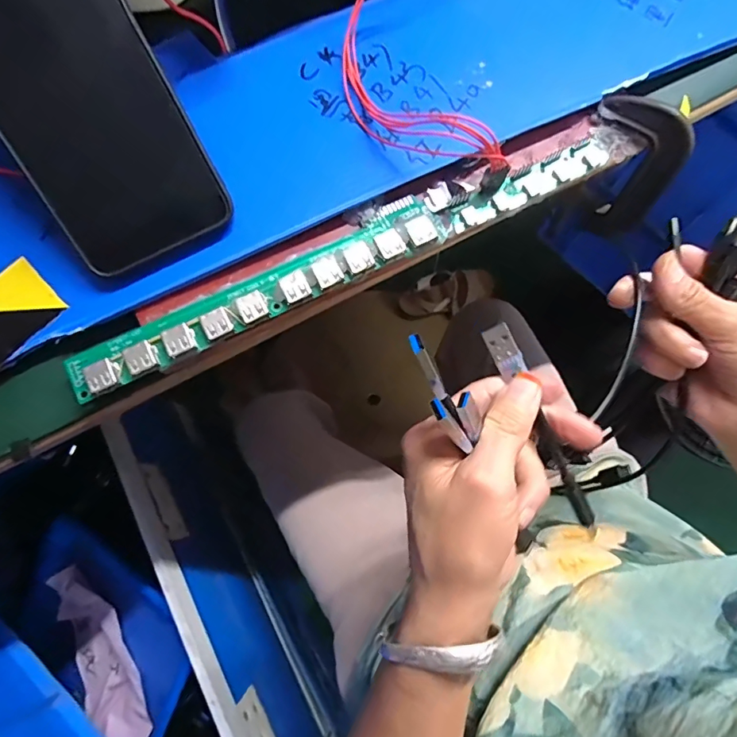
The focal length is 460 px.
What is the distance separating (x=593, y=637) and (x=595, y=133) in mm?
287

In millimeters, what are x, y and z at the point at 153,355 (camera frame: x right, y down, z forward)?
(-104, -6, 222)

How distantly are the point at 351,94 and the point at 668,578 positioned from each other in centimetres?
32.2

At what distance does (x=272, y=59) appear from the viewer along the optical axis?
268 mm

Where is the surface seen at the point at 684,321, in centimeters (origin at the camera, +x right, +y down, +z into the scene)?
(17.0, -2.5, 24.7)

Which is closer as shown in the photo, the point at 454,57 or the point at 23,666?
the point at 454,57

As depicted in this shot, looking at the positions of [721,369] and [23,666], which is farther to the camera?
[23,666]

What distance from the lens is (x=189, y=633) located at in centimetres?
42.4

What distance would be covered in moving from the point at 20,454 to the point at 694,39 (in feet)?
1.47

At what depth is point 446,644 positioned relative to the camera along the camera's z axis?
191 mm

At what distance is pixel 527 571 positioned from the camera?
34.1 centimetres

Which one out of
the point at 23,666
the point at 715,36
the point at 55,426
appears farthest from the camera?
the point at 23,666

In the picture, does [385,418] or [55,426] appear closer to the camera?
[55,426]

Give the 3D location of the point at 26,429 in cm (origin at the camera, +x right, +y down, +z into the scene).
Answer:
(-17.0, 3.0, 22.8)

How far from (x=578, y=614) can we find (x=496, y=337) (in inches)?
6.96

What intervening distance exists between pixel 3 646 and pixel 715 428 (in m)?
0.58

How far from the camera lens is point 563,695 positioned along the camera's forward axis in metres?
0.24

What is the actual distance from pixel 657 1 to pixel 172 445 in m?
0.69

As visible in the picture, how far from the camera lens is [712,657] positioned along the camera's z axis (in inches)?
8.92

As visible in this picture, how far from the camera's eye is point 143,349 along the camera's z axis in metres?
0.22

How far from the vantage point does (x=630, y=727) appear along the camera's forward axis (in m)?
0.20

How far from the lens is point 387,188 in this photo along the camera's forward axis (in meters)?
0.24

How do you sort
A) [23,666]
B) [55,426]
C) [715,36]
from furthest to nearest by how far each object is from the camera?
1. [23,666]
2. [715,36]
3. [55,426]
